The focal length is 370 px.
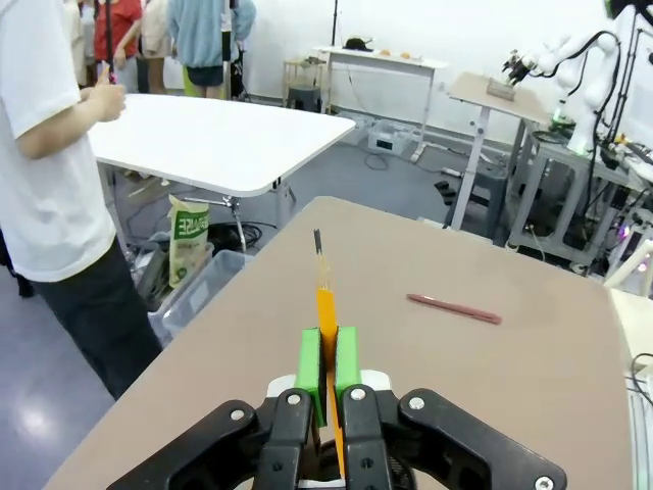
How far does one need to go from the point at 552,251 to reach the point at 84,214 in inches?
92.57

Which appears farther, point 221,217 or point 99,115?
point 221,217

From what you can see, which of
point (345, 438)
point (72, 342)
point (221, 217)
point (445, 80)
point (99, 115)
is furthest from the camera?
point (445, 80)

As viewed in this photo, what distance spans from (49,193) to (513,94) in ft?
7.523

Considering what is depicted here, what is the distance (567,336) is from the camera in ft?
1.519

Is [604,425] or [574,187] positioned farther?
[574,187]

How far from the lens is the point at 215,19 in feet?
6.446

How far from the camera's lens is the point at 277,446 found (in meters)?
0.087

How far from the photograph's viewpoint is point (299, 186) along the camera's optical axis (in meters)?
2.757

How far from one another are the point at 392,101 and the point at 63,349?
12.373 feet

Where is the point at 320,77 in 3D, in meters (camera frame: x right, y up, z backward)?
(-0.070, 1.798, -3.539)

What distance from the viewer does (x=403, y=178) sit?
9.859 ft

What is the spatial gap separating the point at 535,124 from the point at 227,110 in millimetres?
1947

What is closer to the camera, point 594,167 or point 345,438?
point 345,438

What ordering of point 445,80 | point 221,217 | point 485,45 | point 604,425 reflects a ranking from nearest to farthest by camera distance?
point 604,425 < point 221,217 < point 485,45 < point 445,80

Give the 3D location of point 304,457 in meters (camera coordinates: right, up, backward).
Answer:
(-0.006, -0.054, -0.087)

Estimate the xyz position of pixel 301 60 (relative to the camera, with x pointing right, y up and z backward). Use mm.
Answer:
(-277, 2021, -3571)

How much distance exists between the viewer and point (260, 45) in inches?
157.09

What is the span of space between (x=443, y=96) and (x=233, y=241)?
2800 millimetres

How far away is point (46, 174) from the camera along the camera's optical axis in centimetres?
51.6

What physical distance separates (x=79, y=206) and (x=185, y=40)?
198.9 cm

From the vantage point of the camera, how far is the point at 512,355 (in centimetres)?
43.6

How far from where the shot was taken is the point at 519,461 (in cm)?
7.3
